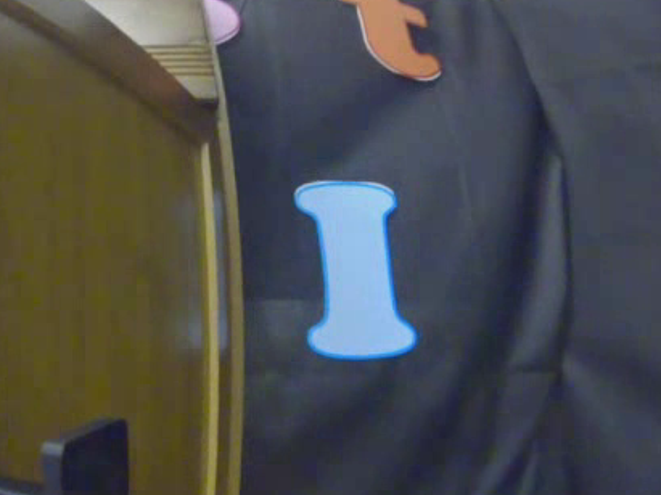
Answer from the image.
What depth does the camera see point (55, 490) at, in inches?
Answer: Looks like 3.0 inches.
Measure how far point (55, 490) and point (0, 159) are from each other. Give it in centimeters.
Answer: My estimate is 12.0 centimeters.
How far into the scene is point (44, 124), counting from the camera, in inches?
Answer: Estimated at 6.6 inches.
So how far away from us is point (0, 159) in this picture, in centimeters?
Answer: Approximately 13.9 centimeters.
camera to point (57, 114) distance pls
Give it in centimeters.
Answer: Maybe 17.6 centimeters.
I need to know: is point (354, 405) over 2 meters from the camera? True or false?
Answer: False.
